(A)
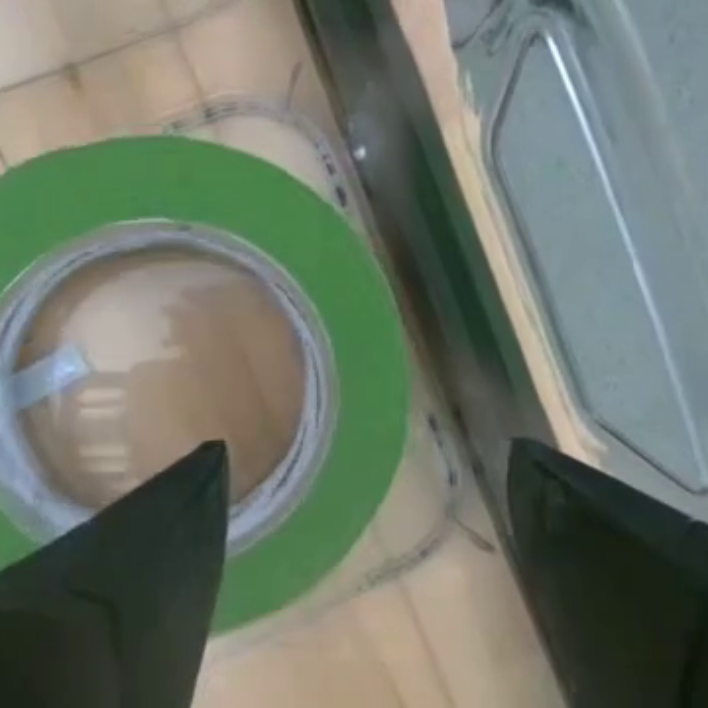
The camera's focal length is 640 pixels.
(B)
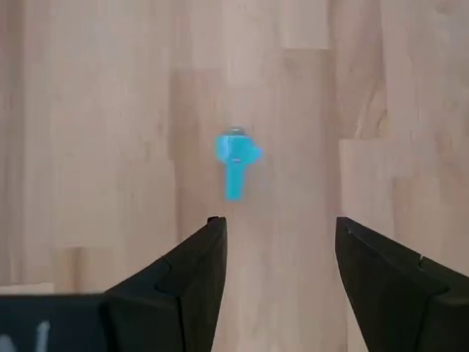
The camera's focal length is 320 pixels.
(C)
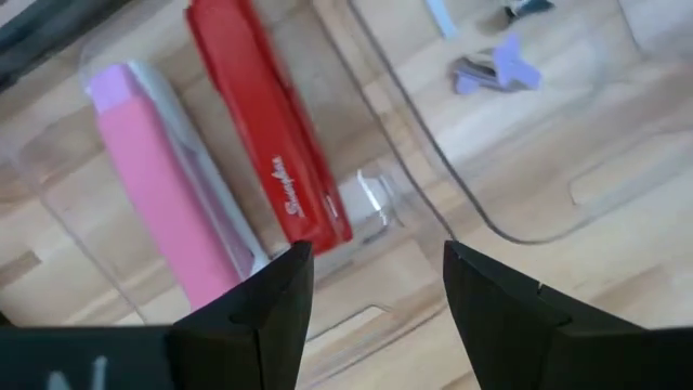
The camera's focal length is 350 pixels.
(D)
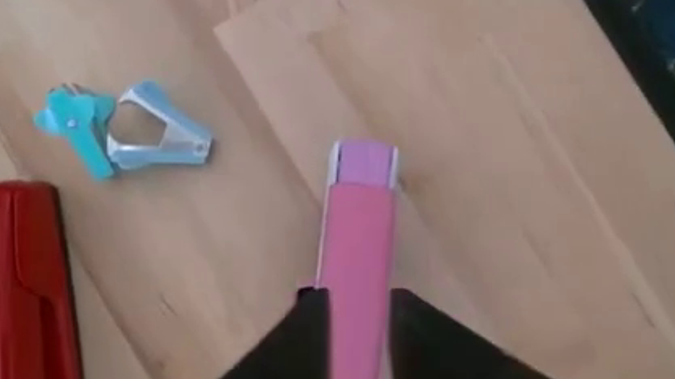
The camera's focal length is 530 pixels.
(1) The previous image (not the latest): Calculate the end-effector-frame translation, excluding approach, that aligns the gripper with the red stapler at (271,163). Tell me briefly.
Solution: About 55 mm to the left and 6 mm up.
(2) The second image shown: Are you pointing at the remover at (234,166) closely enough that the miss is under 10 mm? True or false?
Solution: false
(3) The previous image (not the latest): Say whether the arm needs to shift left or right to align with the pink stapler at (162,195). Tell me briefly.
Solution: Left, judging by the image.
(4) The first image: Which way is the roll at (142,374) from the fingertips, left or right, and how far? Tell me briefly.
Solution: Around 58 mm to the left.
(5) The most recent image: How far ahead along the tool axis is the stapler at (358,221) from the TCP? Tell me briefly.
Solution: About 140 mm, forward only.
